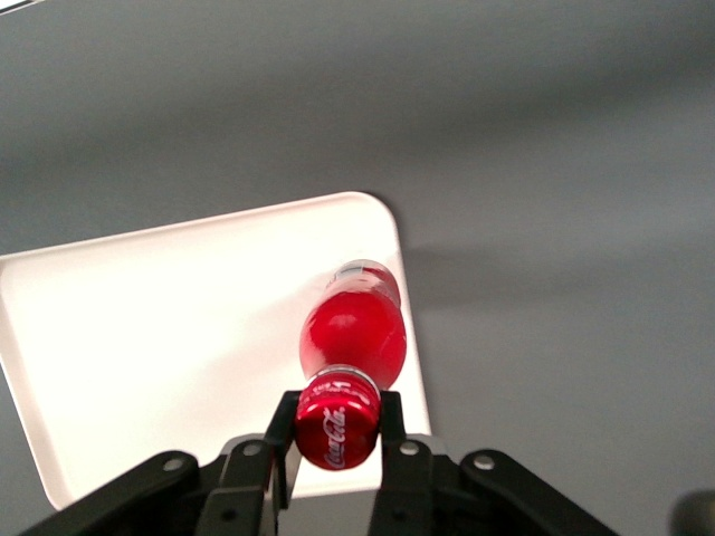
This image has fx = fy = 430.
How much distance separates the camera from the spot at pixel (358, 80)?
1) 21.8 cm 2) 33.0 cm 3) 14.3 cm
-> 2)
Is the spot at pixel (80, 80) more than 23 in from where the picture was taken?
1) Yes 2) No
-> 2)
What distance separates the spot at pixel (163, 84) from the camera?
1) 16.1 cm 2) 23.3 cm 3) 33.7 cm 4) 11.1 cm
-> 3)
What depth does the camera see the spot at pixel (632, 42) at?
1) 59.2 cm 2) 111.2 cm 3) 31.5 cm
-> 3)
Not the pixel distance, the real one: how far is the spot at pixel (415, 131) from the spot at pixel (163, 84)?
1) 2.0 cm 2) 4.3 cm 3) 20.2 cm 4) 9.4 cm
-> 3)
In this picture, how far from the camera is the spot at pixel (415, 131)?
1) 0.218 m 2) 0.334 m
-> 2)
